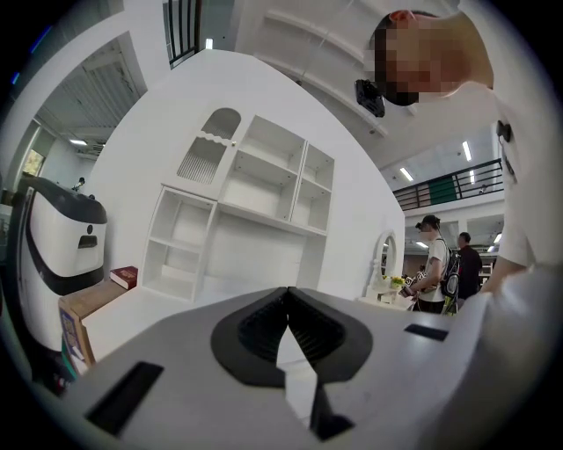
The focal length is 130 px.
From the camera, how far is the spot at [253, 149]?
That's 0.954 meters.

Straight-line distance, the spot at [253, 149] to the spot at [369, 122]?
The distance is about 5.673 meters.

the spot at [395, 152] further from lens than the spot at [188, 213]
yes

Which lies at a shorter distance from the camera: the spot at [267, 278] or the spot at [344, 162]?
The spot at [267, 278] is closer.

